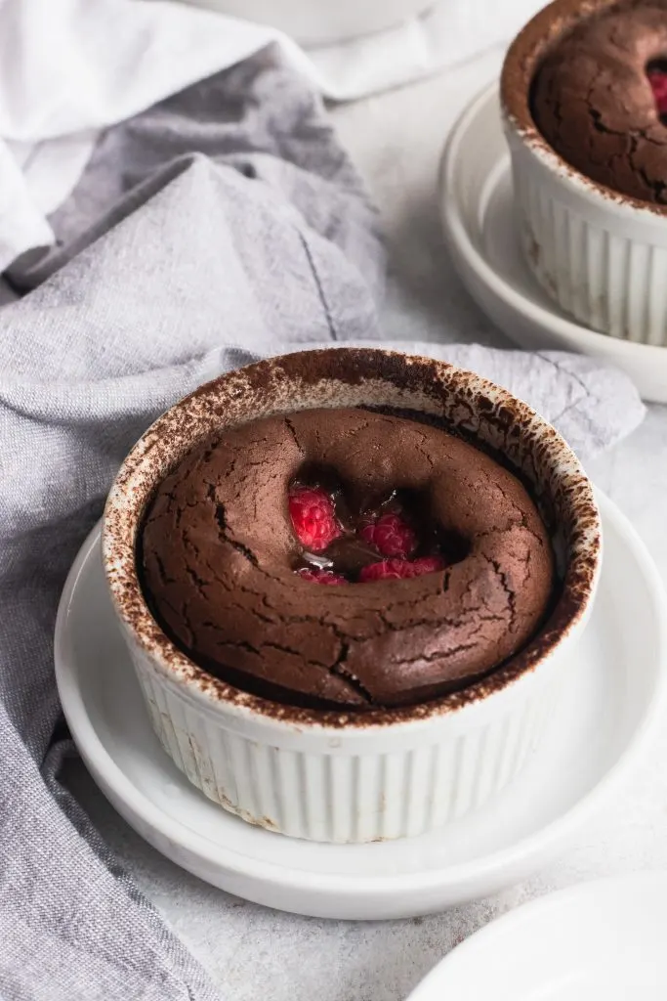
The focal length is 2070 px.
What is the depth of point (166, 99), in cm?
54.2
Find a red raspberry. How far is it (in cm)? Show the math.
Pixel: (400, 569)
Edges: (359, 575), (443, 563)
Size in pixels = √((443 - 359)² + (575 - 563)²) = 85 px
Real size ≈ 1.6 cm
Depth = focal length · real size / size in pixels = 2070 · 1.6 / 85 = 39.0 cm
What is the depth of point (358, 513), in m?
0.41
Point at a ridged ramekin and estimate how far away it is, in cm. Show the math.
Pixel: (351, 745)
Edges: (327, 837), (391, 352)
Size in pixels = √((391 - 327)² + (837 - 352)²) = 489 px
Real size ≈ 9.1 cm
Depth = focal length · real size / size in pixels = 2070 · 9.1 / 489 = 38.5 cm
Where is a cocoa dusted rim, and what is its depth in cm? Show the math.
Pixel: (355, 388)
Edges: (107, 504), (591, 489)
Size in pixels = √((591 - 107)² + (504 - 489)²) = 484 px
Real size ≈ 9.7 cm
Depth = focal length · real size / size in pixels = 2070 · 9.7 / 484 = 41.5 cm
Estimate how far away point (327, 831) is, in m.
0.39
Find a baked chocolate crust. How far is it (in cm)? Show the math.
Pixel: (352, 624)
Edges: (142, 548), (550, 579)
Size in pixels = √((550 - 142)² + (579 - 548)²) = 409 px
Real size ≈ 7.6 cm
Depth = focal length · real size / size in pixels = 2070 · 7.6 / 409 = 38.5 cm
